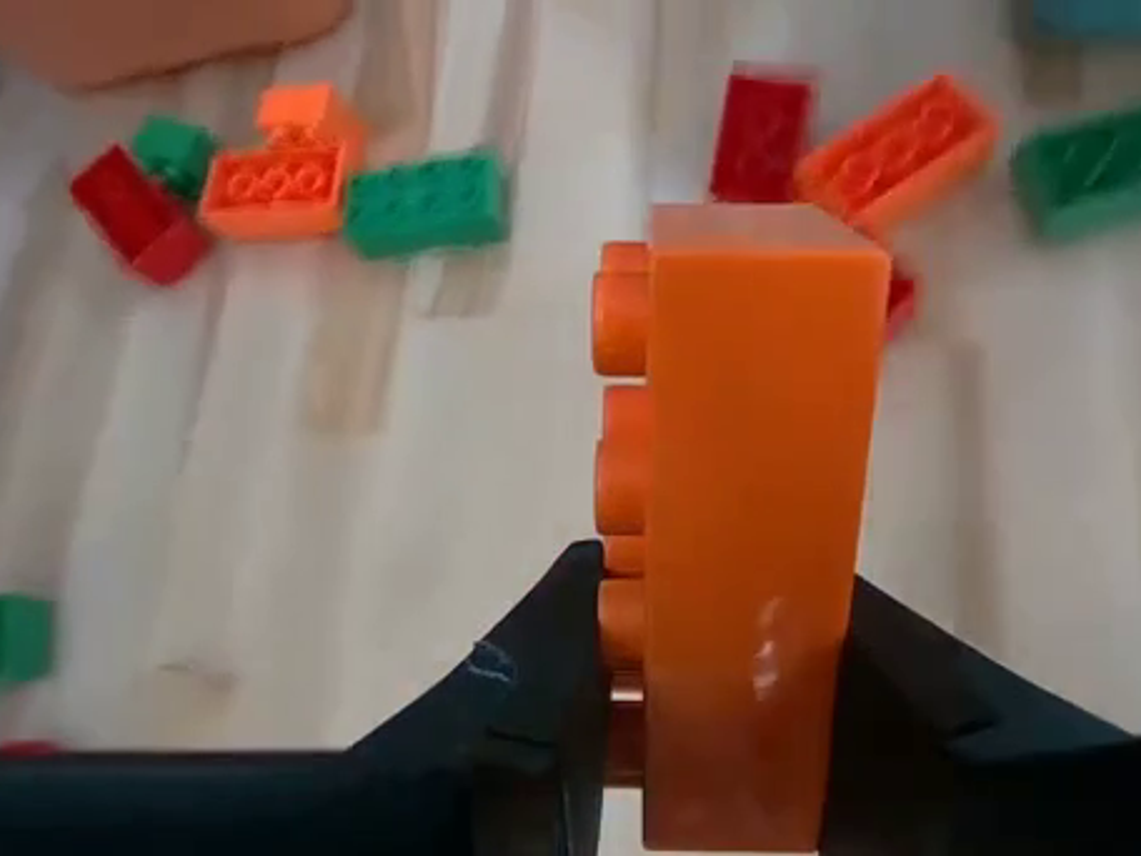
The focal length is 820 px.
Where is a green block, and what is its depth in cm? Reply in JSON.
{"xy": [1129, 163], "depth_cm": 26.7}
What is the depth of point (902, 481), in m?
0.271
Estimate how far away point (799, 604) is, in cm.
7.8
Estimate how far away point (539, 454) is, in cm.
30.1
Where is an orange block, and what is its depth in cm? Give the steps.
Position in the image: (919, 146)
Edges: (871, 116), (928, 205)
Span in the image = sqrt((928 - 871)^2 + (205 - 116)^2) = 106 px
Real span ≈ 3.7 cm
Distance = focal length * real span / span in the image = 820 * 3.7 / 106 = 28.6 cm
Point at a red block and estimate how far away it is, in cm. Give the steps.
Position in the image: (769, 103)
Edges: (722, 127), (808, 143)
Span in the image = sqrt((808 - 722)^2 + (143 - 127)^2) = 87 px
Real span ≈ 3.2 cm
Distance = focal length * real span / span in the image = 820 * 3.2 / 87 = 30.2 cm
